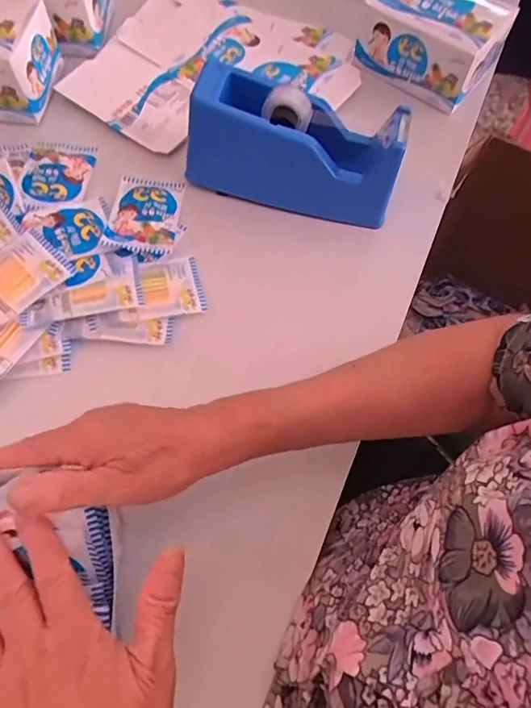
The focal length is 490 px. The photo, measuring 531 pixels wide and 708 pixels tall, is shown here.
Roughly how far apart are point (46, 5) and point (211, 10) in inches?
7.80

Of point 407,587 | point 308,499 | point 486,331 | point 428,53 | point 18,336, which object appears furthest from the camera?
point 428,53

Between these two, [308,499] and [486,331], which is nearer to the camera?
[486,331]

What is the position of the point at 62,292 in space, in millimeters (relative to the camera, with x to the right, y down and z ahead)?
(-175, -53, 422)

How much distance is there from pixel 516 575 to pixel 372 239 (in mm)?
366

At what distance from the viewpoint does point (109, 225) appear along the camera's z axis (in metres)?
0.462

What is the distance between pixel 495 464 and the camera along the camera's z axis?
25.0cm

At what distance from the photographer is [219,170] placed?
0.474m

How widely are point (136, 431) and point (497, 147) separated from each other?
0.857m

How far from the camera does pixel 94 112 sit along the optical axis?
1.730 ft

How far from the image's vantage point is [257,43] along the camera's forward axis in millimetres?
587

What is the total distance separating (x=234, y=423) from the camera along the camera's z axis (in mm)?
299

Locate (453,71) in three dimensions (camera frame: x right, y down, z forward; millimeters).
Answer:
(204, -306, 529)

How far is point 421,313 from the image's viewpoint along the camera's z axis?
1.145 meters

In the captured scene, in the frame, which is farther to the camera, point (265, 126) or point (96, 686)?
point (265, 126)

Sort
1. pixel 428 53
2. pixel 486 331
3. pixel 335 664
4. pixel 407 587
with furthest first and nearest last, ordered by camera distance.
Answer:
pixel 428 53, pixel 486 331, pixel 407 587, pixel 335 664

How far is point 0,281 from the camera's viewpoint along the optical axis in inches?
16.43

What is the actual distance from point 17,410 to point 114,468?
0.173m

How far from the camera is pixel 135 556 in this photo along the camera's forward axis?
0.444 meters

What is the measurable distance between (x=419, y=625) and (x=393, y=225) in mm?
364

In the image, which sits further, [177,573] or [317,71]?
[317,71]

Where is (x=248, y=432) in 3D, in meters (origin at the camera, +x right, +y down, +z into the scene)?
(-0.010, 0.048, 0.298)

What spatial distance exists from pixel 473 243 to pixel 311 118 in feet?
2.513
